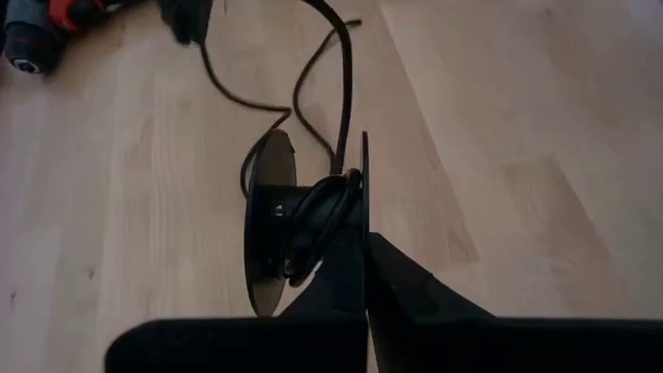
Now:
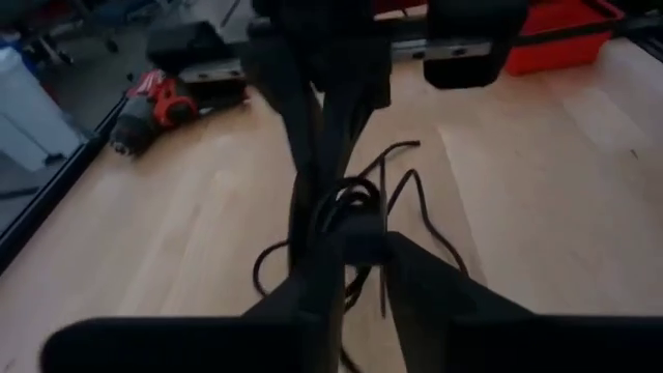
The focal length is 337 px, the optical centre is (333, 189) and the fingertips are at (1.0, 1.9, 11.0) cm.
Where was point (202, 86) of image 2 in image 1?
out of view
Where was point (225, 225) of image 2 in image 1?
[186, 135]
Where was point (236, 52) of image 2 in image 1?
out of view
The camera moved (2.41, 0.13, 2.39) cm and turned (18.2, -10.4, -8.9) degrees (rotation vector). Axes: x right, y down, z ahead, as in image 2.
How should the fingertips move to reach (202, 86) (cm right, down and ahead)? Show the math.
Same point in image 1: out of view, so can't triangulate
Depth by eye ≈ 20.7 cm
Right of the camera = (x - centre x) × depth / focal length = (202 - 333) × 20.7 / 337 = -8.0 cm
Down from the camera = (y - centre y) × depth / focal length = (86 - 189) × 20.7 / 337 = -6.3 cm
Offset = (right, down, depth) - fingertips = (-8.0, -6.3, 20.7) - (1.0, 1.9, 11.0) = (-9.0, -8.2, 9.7) cm
Is that point where the fingertips would close? no
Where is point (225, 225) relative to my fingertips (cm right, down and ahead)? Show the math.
Same point in image 1: (186, 135)
Lens distortion: small
With the camera's turn undone = (186, 135) rotated by (-18.2, 10.4, 8.9) degrees = (256, 227)
Shift in x = 256 - 225 = 31 px
Pixels from centre = 256 - 333 = -77 px
Depth = (focal length × move right - pixels from centre × move ahead) / shift = (337 × 2.41 - (-77) × 2.39) / 31 = (812.17 - (-184.03)) / 31 = 996.2 / 31 = 32.1 cm
Right of the camera = (x - centre x) × depth / focal length = (225 - 333) × 32.1 / 337 = -10.3 cm
Down from the camera = (y - centre y) × depth / focal length = (225 - 189) × 32.1 / 337 = 3.4 cm
Offset = (right, down, depth) - fingertips = (-10.3, 3.4, 32.1) - (1.0, 1.9, 11.0) = (-11.3, 1.5, 21.1) cm
Is that point where the fingertips would close? no
